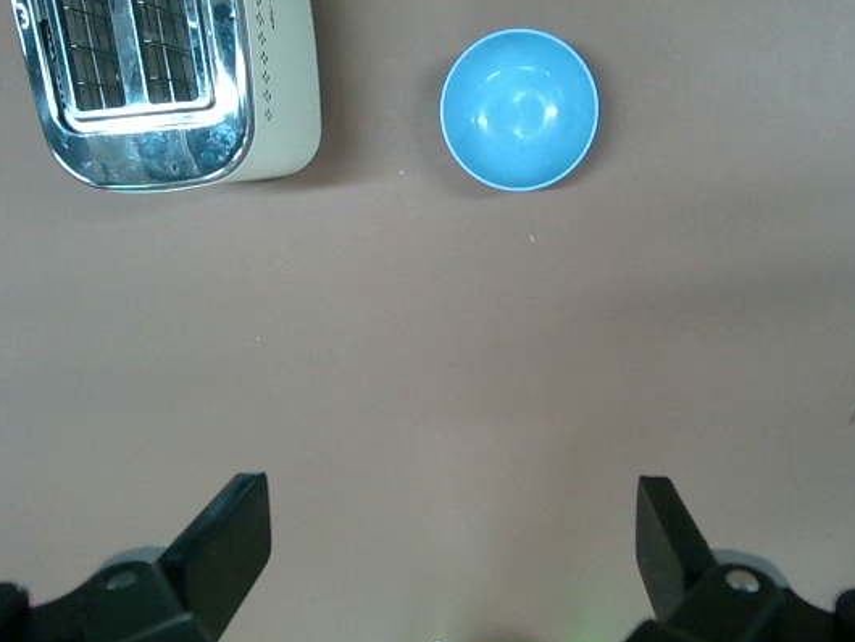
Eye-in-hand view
is the blue bowl thinner than 180 millimetres across
Write 1 for yes and 0 for no.
1
What is the depth value of the blue bowl (millimetres)? No need to be exact.
~563 millimetres
